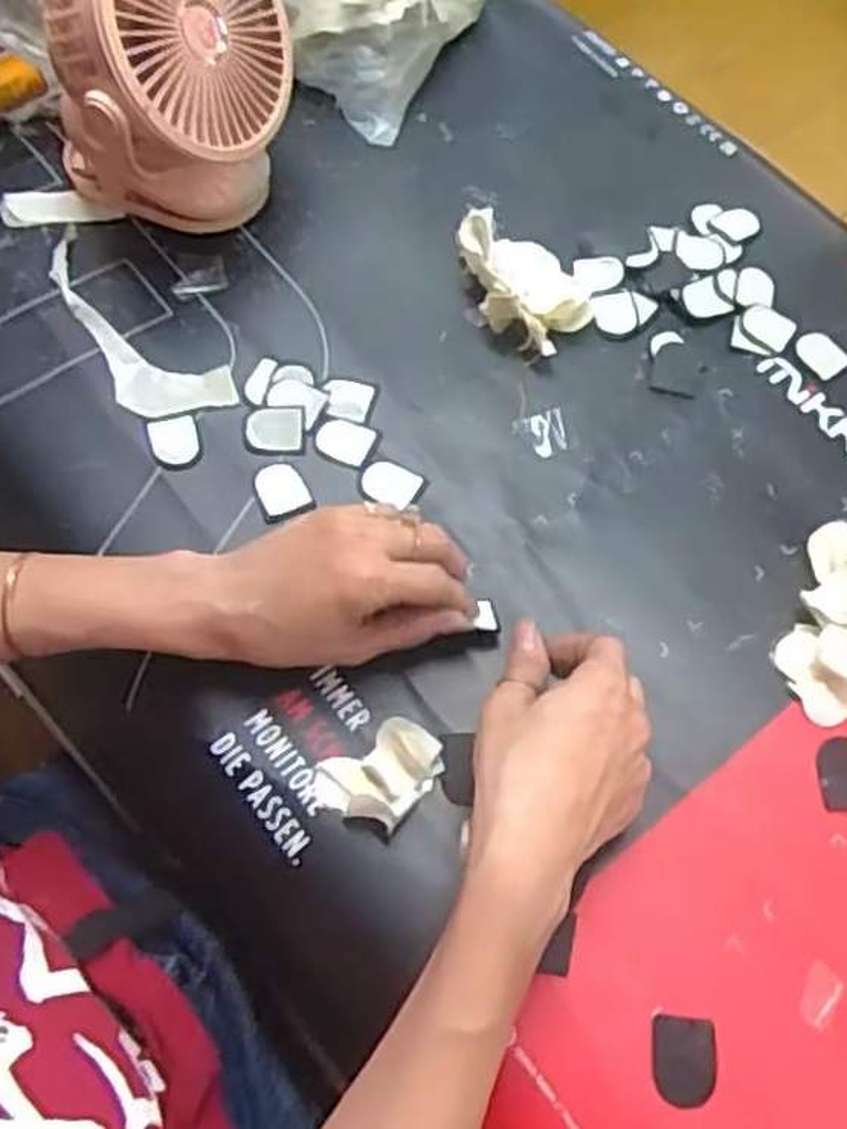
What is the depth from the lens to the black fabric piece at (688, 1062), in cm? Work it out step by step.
Opposite edges: (684, 1017), (684, 1110)
Real size across the view ≈ 4.0 cm
Size in pixels = 1110 - 1017 = 93 px
Focal length ≈ 990 px
Depth = focal length × real size / size in pixels = 990 × 4.0 / 93 = 42.6 cm
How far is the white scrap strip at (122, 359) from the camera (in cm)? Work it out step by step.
Opposite edges: (55, 248), (235, 406)
Real size across the view ≈ 13.8 cm
Size in pixels = √((235 - 55)² + (406 - 248)²) = 240 px
Depth = focal length × real size / size in pixels = 990 × 13.8 / 240 = 56.9 cm
